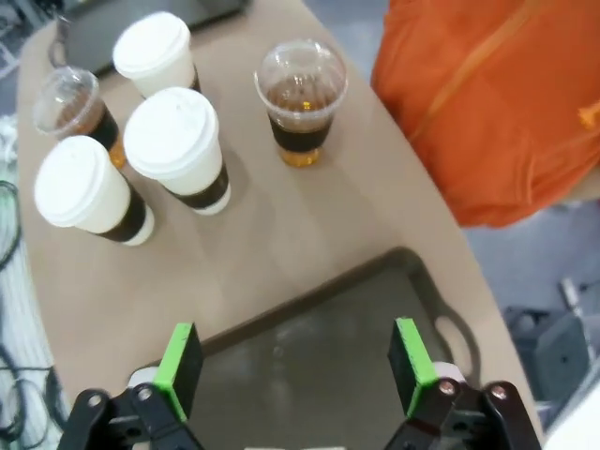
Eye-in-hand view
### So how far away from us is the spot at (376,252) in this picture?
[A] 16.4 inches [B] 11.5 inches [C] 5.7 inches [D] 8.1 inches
A

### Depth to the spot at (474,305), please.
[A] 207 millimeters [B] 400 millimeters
B

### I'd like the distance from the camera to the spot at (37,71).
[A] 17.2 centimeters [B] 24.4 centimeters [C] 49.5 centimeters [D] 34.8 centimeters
C

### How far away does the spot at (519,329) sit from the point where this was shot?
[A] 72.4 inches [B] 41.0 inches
B

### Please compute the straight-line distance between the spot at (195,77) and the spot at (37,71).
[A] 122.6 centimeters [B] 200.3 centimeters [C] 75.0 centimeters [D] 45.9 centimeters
D

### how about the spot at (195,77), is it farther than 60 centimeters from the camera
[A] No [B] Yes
A

